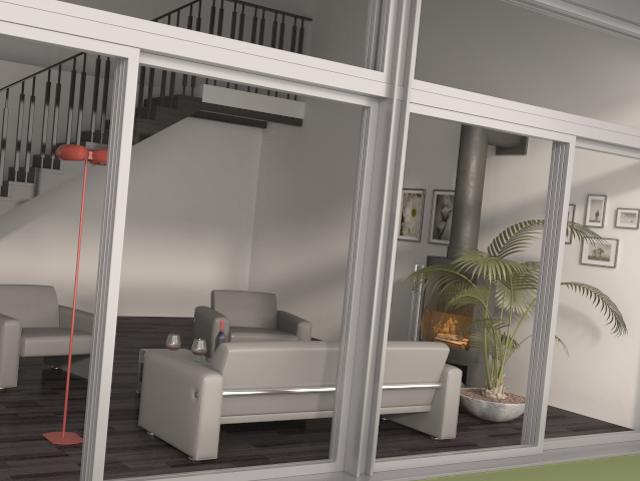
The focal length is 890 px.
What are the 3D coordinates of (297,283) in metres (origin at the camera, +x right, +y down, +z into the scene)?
(-0.29, 0.56, 11.55)

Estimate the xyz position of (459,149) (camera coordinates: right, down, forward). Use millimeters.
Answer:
(1306, -850, 8387)

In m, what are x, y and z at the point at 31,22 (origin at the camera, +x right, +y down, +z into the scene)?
(-1.28, -0.96, 3.92)

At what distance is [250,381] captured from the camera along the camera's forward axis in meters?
5.37

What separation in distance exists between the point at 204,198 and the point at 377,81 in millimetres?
7254

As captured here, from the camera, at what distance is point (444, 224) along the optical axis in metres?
9.39

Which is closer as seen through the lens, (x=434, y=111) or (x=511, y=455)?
(x=434, y=111)

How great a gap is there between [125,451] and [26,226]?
20.0 feet

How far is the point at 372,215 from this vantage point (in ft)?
17.0

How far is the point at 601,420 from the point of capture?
7675 millimetres

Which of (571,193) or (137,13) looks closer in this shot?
(571,193)

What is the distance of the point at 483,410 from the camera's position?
7068mm

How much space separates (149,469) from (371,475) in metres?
1.28

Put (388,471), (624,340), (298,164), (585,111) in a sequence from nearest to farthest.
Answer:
(388,471)
(624,340)
(585,111)
(298,164)

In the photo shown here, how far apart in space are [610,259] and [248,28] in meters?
7.15

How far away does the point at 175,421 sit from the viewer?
17.5 feet

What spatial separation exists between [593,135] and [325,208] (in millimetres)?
5305

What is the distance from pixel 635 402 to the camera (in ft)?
24.3

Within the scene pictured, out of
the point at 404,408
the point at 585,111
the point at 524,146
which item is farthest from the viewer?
the point at 524,146

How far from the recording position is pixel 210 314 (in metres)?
8.11

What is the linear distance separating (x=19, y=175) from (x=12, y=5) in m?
6.63

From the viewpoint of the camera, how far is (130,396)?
678 centimetres

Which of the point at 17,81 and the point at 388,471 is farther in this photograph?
the point at 17,81
